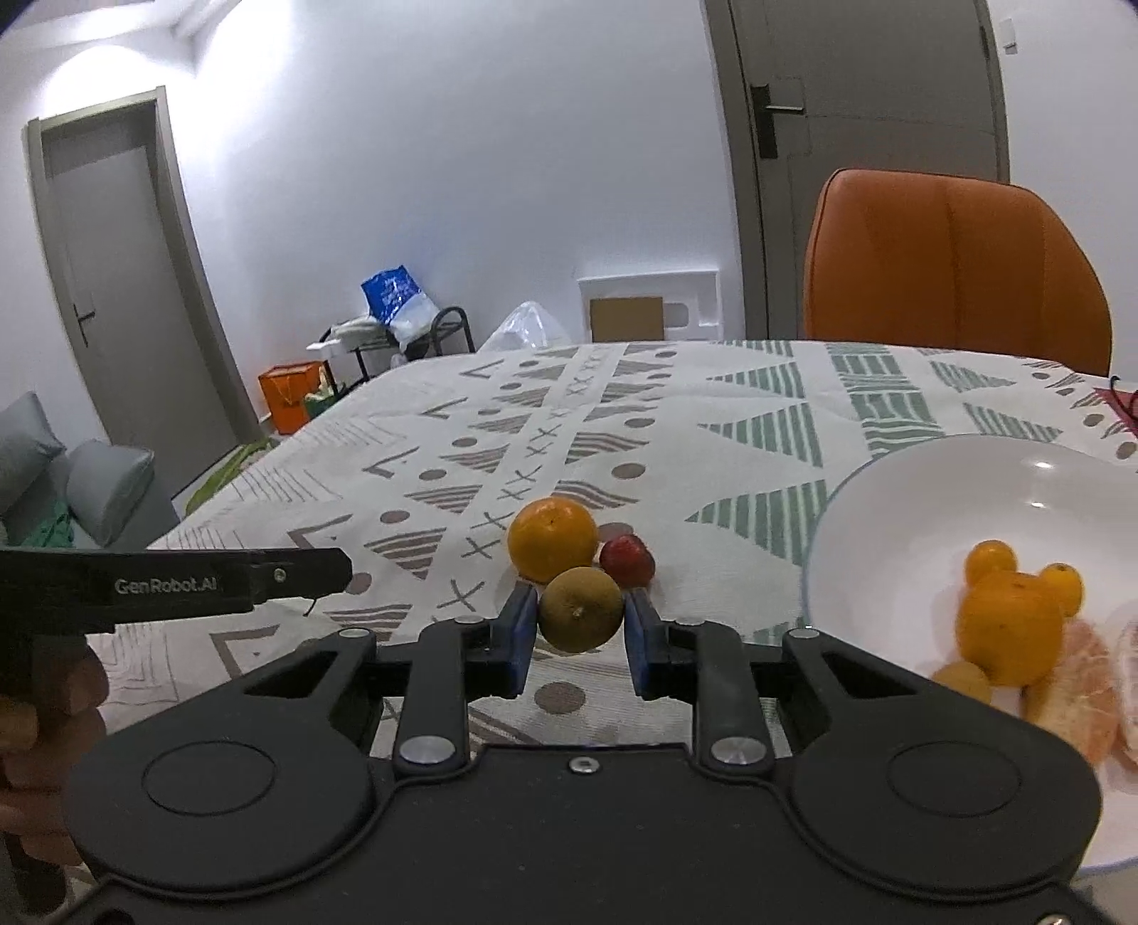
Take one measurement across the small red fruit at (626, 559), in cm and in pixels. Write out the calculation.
Real size: about 2.5 cm
Opposite edges: (608, 541), (649, 581)
Size in pixels = sqrt((649 - 608)^2 + (581 - 541)^2) = 57 px
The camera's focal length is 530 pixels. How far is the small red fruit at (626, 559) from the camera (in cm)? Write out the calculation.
Distance = focal length * real size / size in pixels = 530 * 2.5 / 57 = 23.2 cm
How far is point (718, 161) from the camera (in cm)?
136.6
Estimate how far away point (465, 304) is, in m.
1.90
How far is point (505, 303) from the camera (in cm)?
185.3
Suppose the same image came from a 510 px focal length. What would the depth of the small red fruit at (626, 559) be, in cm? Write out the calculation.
Distance = focal length * real size / size in pixels = 510 * 2.5 / 57 = 22.4 cm
